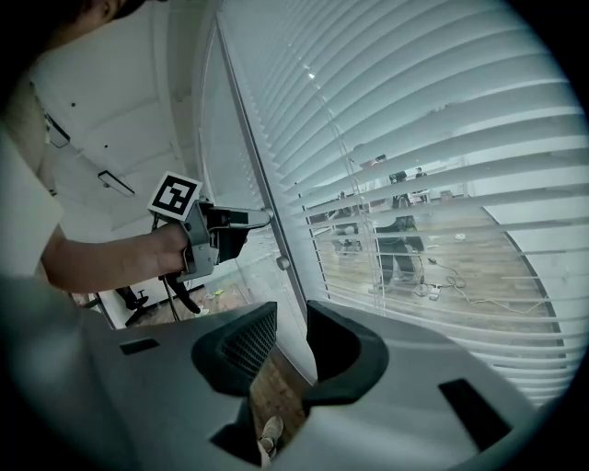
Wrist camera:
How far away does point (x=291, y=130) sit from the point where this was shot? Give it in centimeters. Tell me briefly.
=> The estimated depth of point (x=291, y=130) from the camera is 20.0 centimeters.
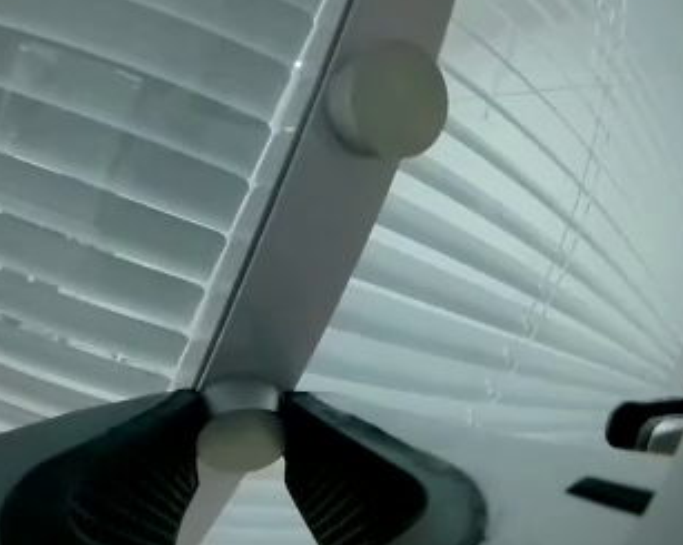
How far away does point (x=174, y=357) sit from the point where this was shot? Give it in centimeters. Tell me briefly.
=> The estimated depth of point (x=174, y=357) from the camera is 12.3 centimeters.
